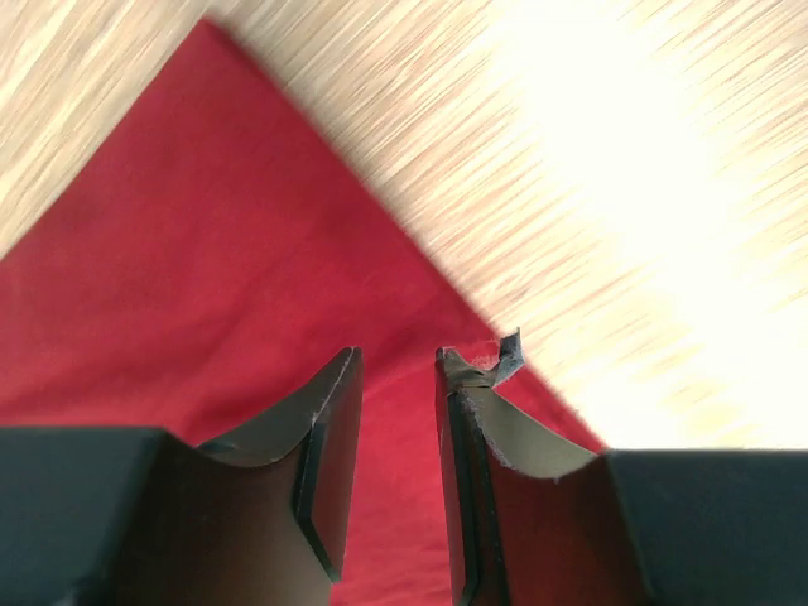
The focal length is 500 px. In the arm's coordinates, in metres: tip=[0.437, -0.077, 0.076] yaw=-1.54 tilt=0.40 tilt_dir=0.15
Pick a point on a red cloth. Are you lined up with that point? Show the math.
Red cloth: pixel (215, 255)
Spot straight below the gripper: (406, 278)
Offset right in the image ~ -0.079 m
Offset up in the image ~ 0.008 m
Image right, in the arm's axes = (cos(yaw), sin(yaw)) = (cos(-1.54), sin(-1.54)) = (0.031, -1.000)
Image up, in the arm's axes = (-sin(yaw), cos(yaw)) = (1.000, 0.031)
Move = offset right * image right + offset up * image up = -0.079 * (0.031, -1.000) + 0.008 * (1.000, 0.031) = (0.006, 0.079) m
New position = tip + move = (0.437, -0.077) + (0.006, 0.079) = (0.443, 0.002) m
Length of the move = sqrt(0.006**2 + 0.079**2) = 0.079 m
Lined up (within 0.02 m)? 0.079 >= 0.02, so no
